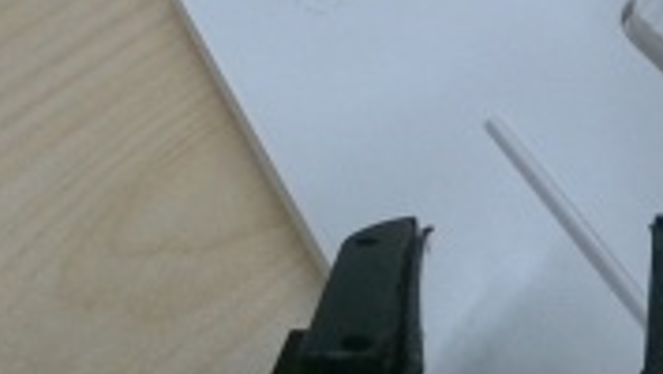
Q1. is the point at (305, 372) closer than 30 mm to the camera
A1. no

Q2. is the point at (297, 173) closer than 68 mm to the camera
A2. no

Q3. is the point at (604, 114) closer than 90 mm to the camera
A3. no

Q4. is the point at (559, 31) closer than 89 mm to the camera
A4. no

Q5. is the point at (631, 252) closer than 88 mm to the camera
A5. no

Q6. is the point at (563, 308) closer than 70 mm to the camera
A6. no

